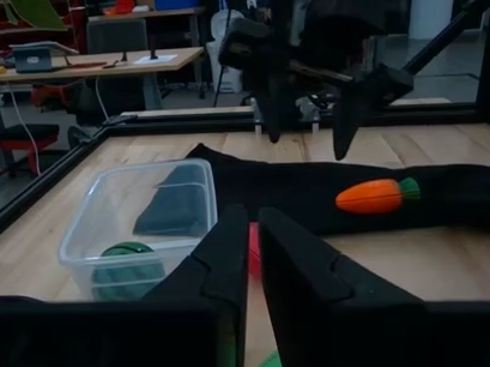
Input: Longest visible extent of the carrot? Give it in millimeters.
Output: 95 mm.
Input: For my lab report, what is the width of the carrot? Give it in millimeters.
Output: 40 mm.
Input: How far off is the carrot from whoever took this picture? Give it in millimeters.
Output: 442 mm.
